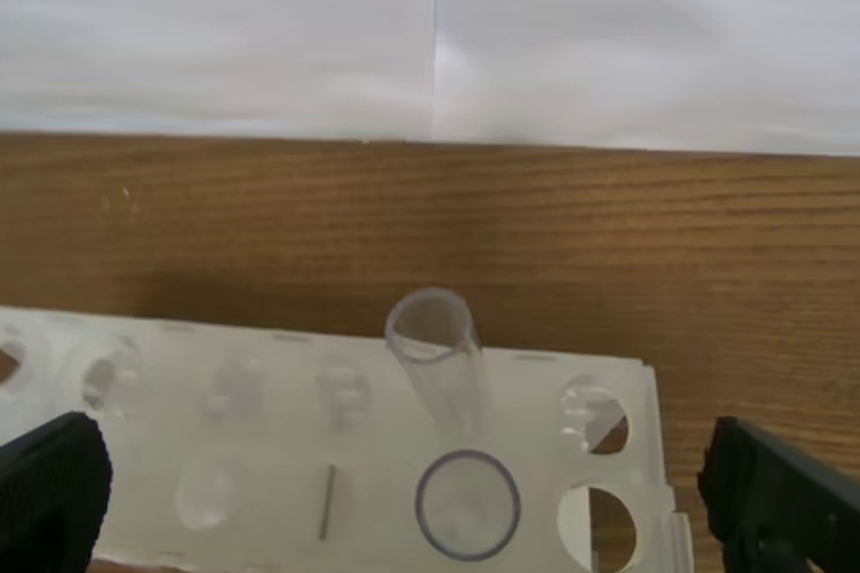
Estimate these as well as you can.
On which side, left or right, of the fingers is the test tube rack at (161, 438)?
Left.
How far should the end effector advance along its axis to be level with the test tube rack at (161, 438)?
39 mm.
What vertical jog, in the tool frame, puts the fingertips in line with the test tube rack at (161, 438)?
Down by 35 mm.
